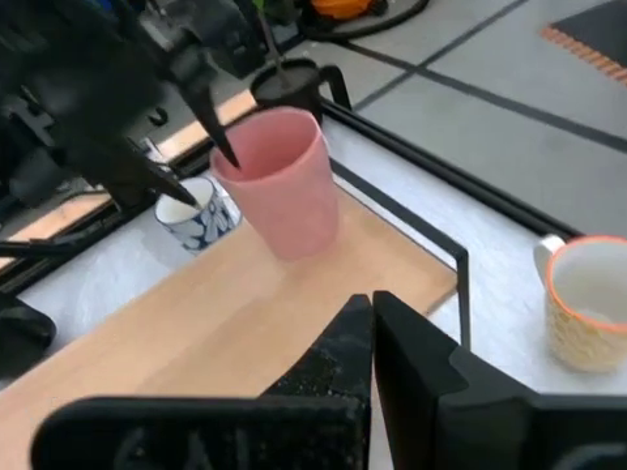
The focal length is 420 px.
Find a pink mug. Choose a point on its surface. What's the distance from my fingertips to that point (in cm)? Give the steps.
Where the fingertips would meet: pixel (365, 308), depth ~ 10.9 cm
Pink mug: pixel (284, 176), depth ~ 29.4 cm
Forward = object depth - fingertip depth = 29.4 - 10.9 = 18.5 cm
Right of the fingertips ~ -3.9 cm
Down from the fingertips ~ -6.0 cm
Distance = sqrt(forward**2 + right**2 + down**2) = sqrt(18.5**2 + (-3.9)**2 + (-6.0)**2) = 19.8 cm
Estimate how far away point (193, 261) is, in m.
0.400
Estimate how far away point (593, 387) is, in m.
0.361
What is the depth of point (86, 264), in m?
0.670
